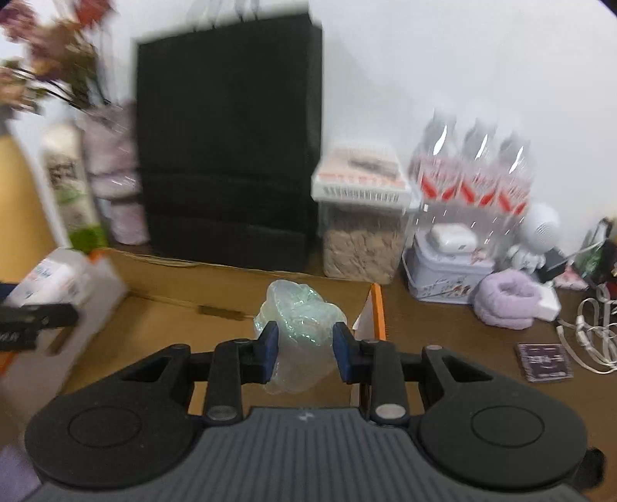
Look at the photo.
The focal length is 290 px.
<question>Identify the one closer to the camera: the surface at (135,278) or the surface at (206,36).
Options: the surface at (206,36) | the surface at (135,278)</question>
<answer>the surface at (206,36)</answer>
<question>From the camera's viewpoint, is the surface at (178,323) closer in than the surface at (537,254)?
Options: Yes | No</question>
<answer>Yes</answer>
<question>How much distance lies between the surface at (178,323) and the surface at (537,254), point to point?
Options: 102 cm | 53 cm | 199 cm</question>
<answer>53 cm</answer>
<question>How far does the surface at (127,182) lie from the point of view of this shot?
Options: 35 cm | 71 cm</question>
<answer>35 cm</answer>
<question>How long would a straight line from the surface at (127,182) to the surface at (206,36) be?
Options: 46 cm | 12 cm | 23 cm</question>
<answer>23 cm</answer>
